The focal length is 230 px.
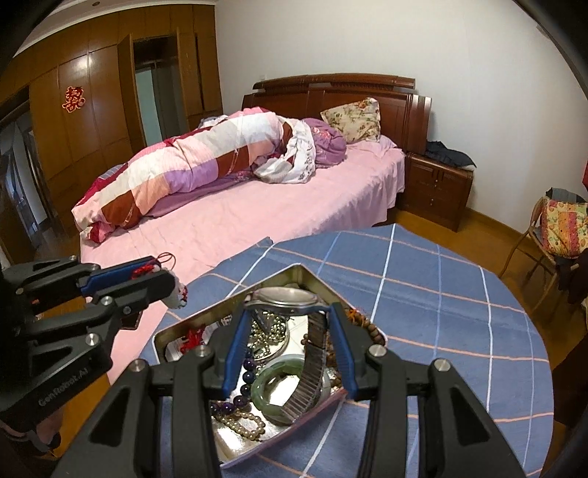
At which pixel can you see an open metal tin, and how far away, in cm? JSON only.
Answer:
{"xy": [294, 274], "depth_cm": 28.4}

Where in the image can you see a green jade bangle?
(274, 379)

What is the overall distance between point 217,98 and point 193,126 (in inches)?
22.55

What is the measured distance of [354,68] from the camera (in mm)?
1420

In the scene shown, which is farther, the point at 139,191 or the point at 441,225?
the point at 441,225

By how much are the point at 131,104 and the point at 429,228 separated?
9.860 ft

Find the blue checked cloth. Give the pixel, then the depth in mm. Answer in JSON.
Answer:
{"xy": [441, 294], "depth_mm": 259}

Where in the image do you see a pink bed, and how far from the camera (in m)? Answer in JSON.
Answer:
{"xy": [257, 210], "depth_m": 0.775}

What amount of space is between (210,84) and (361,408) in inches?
134.37

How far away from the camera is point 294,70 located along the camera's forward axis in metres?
1.75

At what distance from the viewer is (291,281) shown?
29.0 centimetres

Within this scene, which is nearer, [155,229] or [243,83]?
[155,229]

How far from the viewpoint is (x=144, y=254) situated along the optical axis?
617 millimetres

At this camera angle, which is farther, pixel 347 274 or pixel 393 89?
pixel 393 89

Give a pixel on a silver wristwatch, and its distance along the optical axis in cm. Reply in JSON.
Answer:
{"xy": [285, 296], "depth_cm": 11.4}

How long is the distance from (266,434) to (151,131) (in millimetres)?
3760

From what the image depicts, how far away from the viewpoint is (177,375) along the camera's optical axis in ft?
0.20

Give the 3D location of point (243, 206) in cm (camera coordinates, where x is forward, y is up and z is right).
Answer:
(80.1, 16.5, -15.6)

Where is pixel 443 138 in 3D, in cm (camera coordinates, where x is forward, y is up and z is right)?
(132.8, 91.6, 126.9)

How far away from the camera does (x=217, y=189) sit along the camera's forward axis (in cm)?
92.7

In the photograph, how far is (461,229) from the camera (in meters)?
1.34

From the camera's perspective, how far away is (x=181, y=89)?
79.88 inches

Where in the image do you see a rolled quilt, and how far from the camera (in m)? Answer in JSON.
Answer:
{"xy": [206, 162], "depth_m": 0.821}
